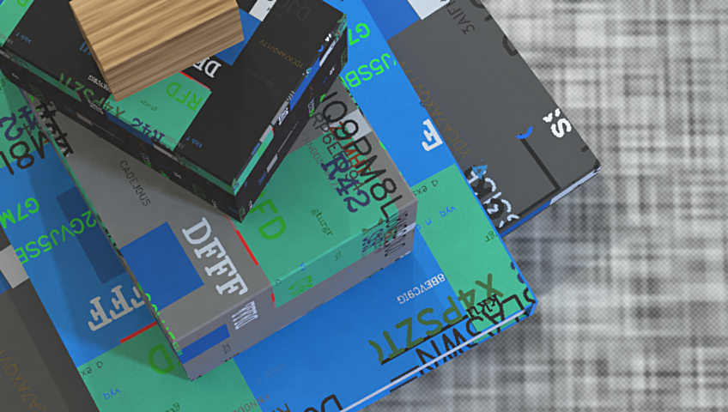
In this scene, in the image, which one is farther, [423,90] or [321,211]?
[423,90]

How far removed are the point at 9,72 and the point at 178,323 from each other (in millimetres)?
98

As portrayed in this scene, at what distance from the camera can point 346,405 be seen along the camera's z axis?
756 mm

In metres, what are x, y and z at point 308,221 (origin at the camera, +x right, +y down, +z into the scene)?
(-0.018, 0.005, 0.690)

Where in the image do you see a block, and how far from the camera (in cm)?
(154, 37), 61.9 cm

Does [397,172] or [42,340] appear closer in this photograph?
[397,172]

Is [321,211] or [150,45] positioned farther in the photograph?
[321,211]

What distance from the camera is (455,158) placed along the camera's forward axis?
0.803m

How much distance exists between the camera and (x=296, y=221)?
0.690 metres

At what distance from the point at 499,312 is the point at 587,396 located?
0.191 ft

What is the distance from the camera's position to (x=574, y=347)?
800 mm

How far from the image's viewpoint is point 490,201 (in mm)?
799

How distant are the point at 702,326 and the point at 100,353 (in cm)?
22.6

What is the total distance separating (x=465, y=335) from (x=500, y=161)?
0.077 m

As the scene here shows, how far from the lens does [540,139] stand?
805 millimetres

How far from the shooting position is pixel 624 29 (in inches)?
32.67

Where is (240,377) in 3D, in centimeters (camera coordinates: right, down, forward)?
(-4.4, 6.1, 75.8)

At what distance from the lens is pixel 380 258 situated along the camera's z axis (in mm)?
747
